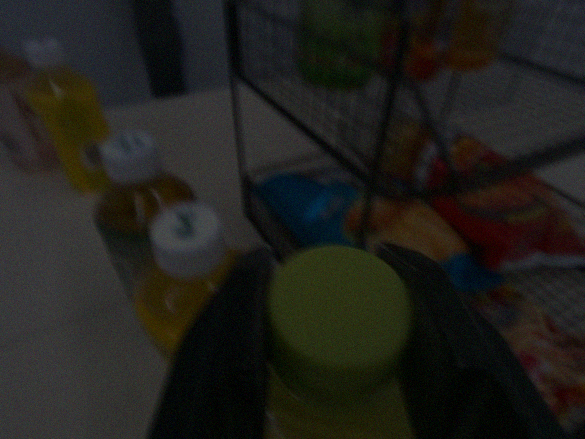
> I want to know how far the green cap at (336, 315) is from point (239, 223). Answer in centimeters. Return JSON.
{"answer_cm": 31.4}
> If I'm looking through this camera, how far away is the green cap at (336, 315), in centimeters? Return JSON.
{"answer_cm": 7.1}
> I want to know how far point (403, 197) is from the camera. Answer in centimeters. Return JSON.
{"answer_cm": 15.4}
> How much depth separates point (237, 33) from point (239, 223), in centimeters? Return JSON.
{"answer_cm": 11.8}
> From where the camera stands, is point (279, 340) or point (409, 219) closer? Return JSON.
{"answer": "point (279, 340)"}
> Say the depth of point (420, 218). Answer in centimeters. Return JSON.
{"answer_cm": 26.7}
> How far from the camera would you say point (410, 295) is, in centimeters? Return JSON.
{"answer_cm": 7.5}
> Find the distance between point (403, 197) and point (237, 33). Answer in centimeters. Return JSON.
{"answer_cm": 18.7}
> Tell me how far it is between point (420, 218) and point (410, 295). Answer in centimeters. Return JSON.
{"answer_cm": 20.5}
